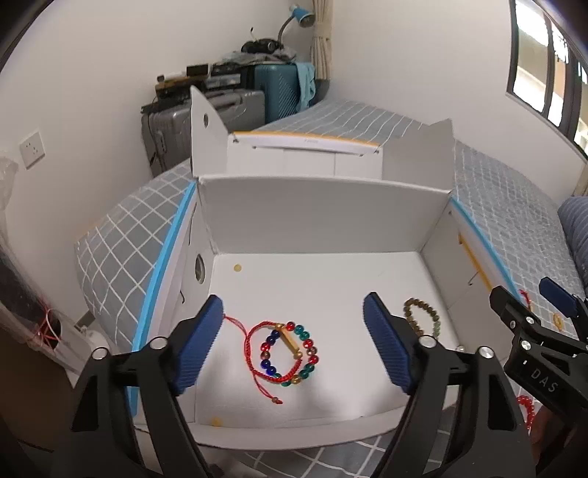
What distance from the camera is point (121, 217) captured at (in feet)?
1.111

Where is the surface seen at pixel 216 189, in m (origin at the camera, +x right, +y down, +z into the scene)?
(-0.082, -0.056, 0.233)

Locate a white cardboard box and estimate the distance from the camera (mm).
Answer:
(323, 220), 276 mm

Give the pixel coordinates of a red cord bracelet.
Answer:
(263, 353)

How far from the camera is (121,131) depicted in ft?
1.850

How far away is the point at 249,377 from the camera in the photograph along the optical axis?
0.195 m

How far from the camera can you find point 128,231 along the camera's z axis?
314 mm

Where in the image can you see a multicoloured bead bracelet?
(307, 348)

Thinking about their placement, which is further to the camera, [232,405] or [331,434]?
[232,405]

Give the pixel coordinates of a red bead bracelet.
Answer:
(529,407)

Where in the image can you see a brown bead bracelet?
[422,313]

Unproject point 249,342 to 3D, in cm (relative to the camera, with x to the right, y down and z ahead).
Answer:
(-4.5, 10.6, 22.0)

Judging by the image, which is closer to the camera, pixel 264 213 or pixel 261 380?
pixel 261 380

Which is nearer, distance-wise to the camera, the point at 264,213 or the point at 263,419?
the point at 263,419

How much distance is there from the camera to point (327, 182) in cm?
24.0

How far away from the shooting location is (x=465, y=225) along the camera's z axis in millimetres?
229

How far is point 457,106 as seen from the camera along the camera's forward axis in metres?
0.752

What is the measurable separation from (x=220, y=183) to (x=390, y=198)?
0.658 ft

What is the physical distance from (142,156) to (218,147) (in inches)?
24.34

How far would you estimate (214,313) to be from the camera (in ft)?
0.325

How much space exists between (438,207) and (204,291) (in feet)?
1.081

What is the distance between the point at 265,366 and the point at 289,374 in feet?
0.085
